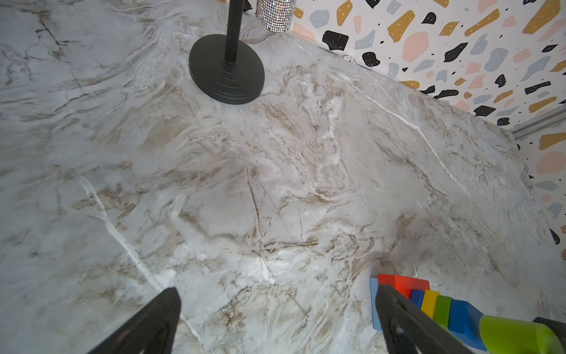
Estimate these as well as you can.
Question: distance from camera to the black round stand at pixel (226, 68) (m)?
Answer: Roughly 0.297 m from the viewpoint.

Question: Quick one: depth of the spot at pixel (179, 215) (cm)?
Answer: About 23.3 cm.

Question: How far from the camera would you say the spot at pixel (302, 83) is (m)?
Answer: 0.368 m.

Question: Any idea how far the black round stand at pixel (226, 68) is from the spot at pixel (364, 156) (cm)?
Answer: About 26.9 cm.

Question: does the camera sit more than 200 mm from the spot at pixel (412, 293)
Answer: yes

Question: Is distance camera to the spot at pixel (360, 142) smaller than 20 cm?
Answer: no

